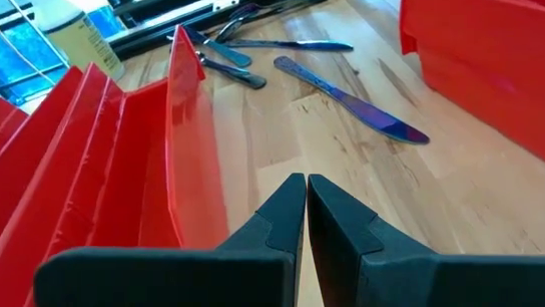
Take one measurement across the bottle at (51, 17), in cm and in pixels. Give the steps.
Real size ≈ 5.8 cm
Endpoints: (40, 28), (69, 2)
Size in the image = sqrt((69 - 40)^2 + (28 - 2)^2) = 39 px
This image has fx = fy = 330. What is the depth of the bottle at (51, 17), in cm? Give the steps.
Distance = focal length * real size / size in the image = 330 * 5.8 / 39 = 49.1 cm
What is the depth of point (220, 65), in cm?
46.0
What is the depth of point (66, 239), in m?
0.199
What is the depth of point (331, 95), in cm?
34.4
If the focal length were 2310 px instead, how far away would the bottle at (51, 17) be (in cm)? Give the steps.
Distance = focal length * real size / size in the image = 2310 * 5.8 / 39 = 343.5 cm
